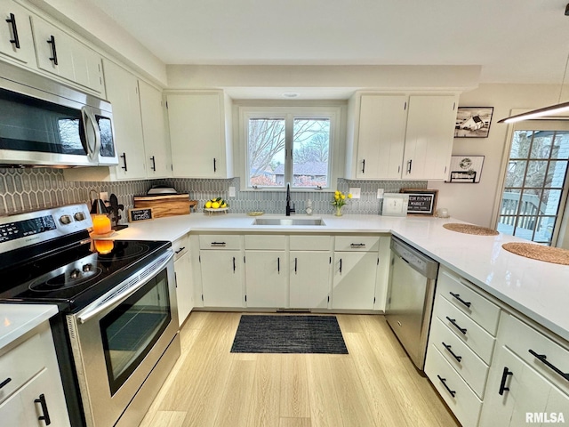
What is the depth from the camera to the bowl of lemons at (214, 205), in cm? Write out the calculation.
Edges: (203, 208), (229, 206)
Physical size across the line of sight ~ 29.1 cm
Apparent size = sqrt((229 - 203)**2 + (208 - 206)**2) = 26 px
Focal length ~ 240 px
Distance from the camera = focal length * physical size / apparent size = 240 * 29.1 / 26 = 268.6 cm
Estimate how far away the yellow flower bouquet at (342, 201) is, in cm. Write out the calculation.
Edges: (343, 192), (337, 216)
Physical size across the line of sight ~ 28.2 cm
Apparent size = sqrt((343 - 337)**2 + (216 - 192)**2) = 25 px
Distance from the camera = focal length * physical size / apparent size = 240 * 28.2 / 25 = 270.7 cm
